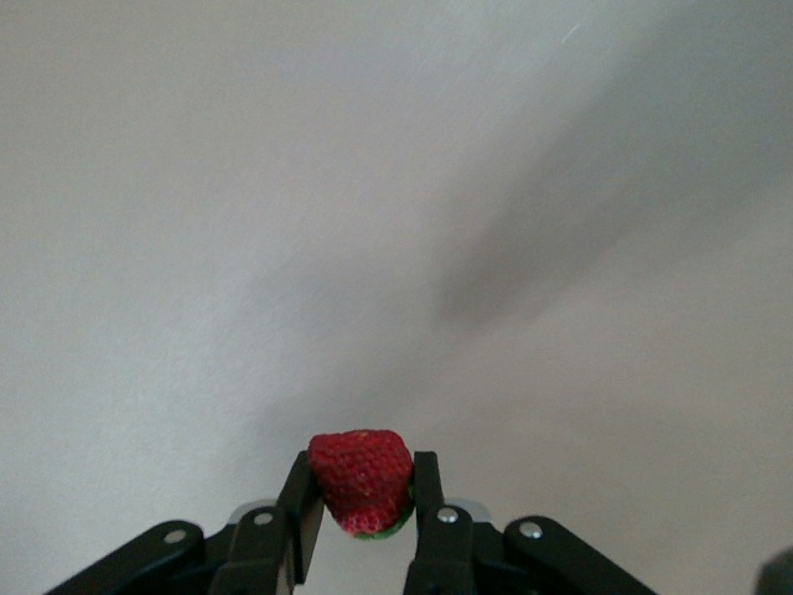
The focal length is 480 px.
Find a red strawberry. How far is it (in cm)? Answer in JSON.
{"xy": [362, 467], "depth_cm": 14.5}
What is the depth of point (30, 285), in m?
0.255
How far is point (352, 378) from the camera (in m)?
0.255
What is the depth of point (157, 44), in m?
0.213
